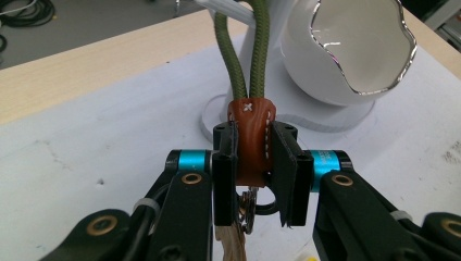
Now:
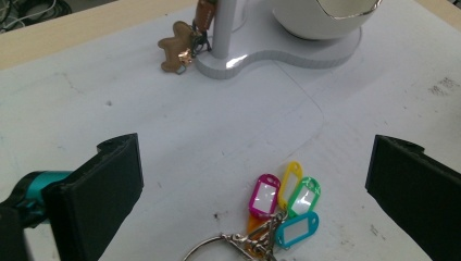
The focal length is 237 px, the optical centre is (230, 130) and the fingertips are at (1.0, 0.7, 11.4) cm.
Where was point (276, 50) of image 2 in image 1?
[291, 114]
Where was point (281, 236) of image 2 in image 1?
out of view
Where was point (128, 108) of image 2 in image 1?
[123, 188]
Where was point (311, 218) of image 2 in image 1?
out of view
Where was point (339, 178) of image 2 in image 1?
out of view
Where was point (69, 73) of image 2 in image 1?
[52, 141]
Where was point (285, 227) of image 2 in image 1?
out of view
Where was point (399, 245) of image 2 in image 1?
out of view
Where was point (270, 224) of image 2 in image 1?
out of view
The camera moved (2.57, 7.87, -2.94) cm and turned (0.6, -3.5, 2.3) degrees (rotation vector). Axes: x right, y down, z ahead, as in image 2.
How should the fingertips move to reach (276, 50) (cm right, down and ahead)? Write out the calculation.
Same point in image 1: (291, 114)
Lens distortion: small
With the camera's turn undone = (291, 114) rotated by (-0.6, 3.5, -2.3) degrees = (306, 113)
Shift in y = 113 - 50 = 63 px
Pixels from centre = 113 - 130 = -17 px
Depth = (focal length × move down - pixels from centre × move ahead) / shift = (237 × 7.87 - (-17) × (-2.94)) / 63 = (1865.19 - 49.98) / 63 = 1815.21 / 63 = 28.8 cm
Right of the camera = (x - centre x) × depth / focal length = (276 - 230) × 28.8 / 237 = 5.6 cm
Down from the camera = (y - centre y) × depth / focal length = (50 - 130) × 28.8 / 237 = -9.7 cm
From the fingertips = (right, down, depth) - fingertips = (5.6, -9.7, 28.8) - (1.0, 0.7, 11.4) = (4.6, -10.4, 17.4) cm
Would closing now pinch that exact spot? no
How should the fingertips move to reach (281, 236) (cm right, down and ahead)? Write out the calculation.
Same point in image 1: out of view, so can't triangulate
Estimated depth ≈ 18.7 cm
Right of the camera = (x - centre x) × depth / focal length = (281 - 230) × 18.7 / 237 = 4.0 cm
Down from the camera = (y - centre y) × depth / focal length = (236 - 130) × 18.7 / 237 = 8.4 cm
From the fingertips = (right, down, depth) - fingertips = (4.0, 8.4, 18.7) - (1.0, 0.7, 11.4) = (3.0, 7.7, 7.3) cm
Would closing now pinch that exact spot? no
